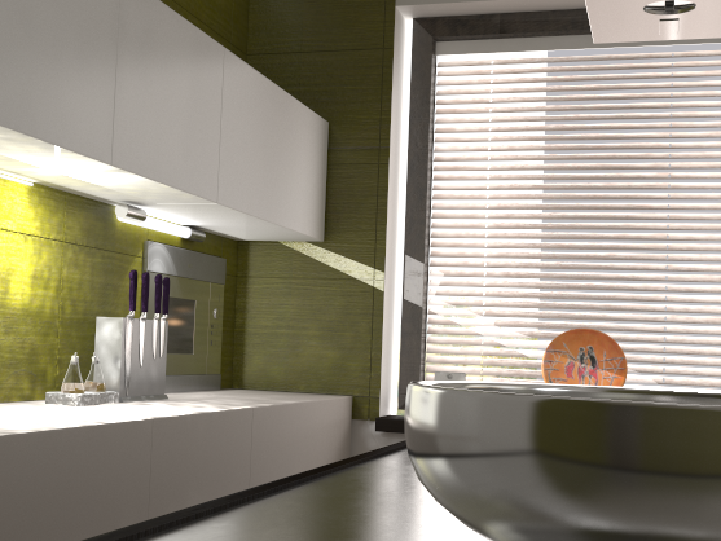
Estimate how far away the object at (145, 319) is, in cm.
312.6
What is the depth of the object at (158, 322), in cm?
321.0
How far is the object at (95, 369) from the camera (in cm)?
296.8
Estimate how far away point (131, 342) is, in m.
3.04
